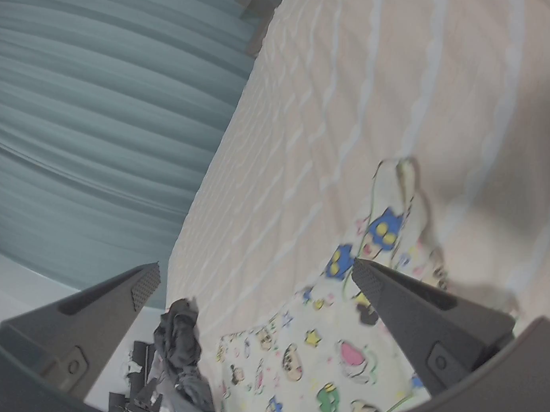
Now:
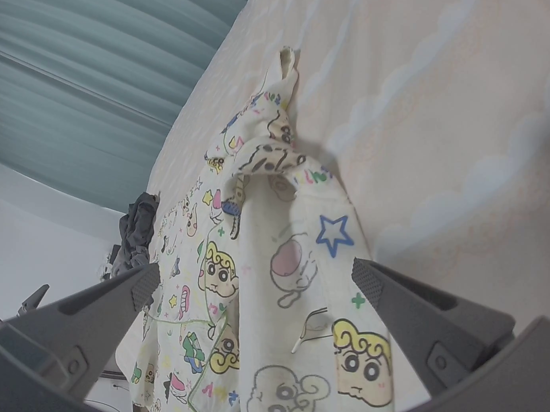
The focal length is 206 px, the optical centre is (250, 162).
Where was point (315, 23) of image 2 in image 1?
[430, 129]
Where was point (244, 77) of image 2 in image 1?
[308, 180]
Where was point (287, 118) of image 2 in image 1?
[432, 256]
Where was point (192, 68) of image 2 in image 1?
[200, 152]
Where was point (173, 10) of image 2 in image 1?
[173, 96]
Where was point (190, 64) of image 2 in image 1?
[198, 149]
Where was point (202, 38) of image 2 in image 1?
[207, 122]
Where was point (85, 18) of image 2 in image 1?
[85, 109]
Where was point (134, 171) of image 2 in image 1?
[149, 263]
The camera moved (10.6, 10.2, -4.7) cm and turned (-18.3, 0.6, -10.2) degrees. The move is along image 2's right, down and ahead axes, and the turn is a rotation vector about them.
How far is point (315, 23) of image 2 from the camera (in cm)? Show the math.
In image 1: (430, 129)
Lens distortion: too large to triangulate
Depth by eye ≈ 19.1 cm
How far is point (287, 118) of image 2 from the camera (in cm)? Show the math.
In image 1: (432, 256)
Lens distortion: too large to triangulate
Depth by eye ≈ 19.7 cm
